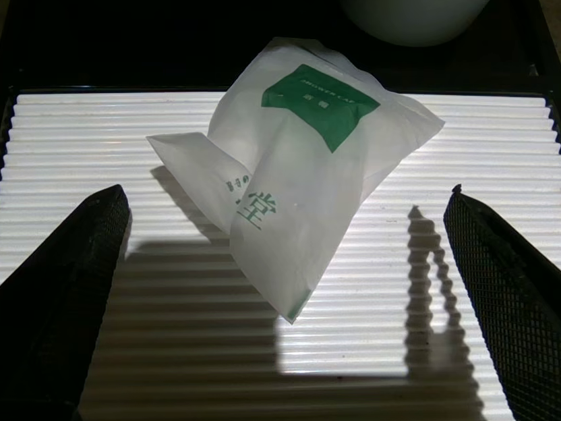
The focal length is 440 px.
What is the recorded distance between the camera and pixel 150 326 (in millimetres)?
129

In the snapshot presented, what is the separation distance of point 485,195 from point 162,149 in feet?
0.37

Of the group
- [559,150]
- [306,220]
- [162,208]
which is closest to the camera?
[306,220]

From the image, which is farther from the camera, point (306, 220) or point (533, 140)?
point (533, 140)

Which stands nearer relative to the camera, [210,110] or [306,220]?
[306,220]

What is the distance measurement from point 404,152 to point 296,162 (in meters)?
0.05

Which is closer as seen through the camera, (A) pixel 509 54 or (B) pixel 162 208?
(B) pixel 162 208

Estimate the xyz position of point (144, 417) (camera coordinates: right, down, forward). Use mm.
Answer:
(-39, 59, 120)

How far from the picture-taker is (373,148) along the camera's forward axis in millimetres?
139

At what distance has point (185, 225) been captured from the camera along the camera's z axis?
142 millimetres

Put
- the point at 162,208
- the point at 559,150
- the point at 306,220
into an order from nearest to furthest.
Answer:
the point at 306,220
the point at 162,208
the point at 559,150

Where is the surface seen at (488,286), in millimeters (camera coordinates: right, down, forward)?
(48, 18, 104)

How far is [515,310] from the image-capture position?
93mm

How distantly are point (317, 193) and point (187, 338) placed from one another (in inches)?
2.29

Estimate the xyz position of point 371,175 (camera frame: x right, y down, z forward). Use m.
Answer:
(0.029, -0.011, 0.143)

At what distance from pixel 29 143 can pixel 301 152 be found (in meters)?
0.10

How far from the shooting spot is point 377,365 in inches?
5.27

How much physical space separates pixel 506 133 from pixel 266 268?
0.383 feet

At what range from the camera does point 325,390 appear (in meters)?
0.13

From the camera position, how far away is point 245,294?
136 mm

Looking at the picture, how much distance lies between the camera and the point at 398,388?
0.430ft

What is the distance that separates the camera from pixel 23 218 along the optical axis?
136 millimetres
